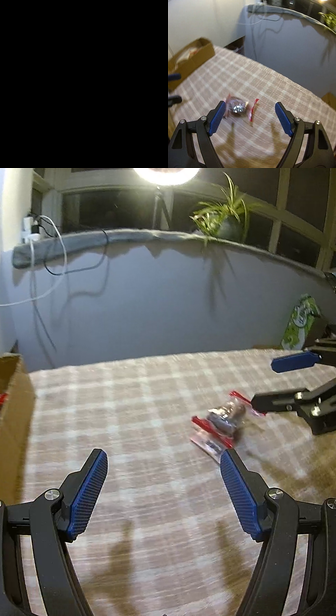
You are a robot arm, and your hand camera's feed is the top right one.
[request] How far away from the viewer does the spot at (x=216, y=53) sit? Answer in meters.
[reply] roughly 0.302 m
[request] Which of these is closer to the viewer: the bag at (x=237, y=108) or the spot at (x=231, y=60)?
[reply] the bag at (x=237, y=108)
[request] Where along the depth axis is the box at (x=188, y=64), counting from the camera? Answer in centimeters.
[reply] roughly 21.3 cm
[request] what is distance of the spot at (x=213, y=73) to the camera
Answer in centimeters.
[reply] roughly 24.1 cm
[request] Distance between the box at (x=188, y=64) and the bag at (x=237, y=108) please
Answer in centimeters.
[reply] roughly 23.5 cm
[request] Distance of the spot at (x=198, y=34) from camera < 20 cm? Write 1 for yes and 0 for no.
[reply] 0
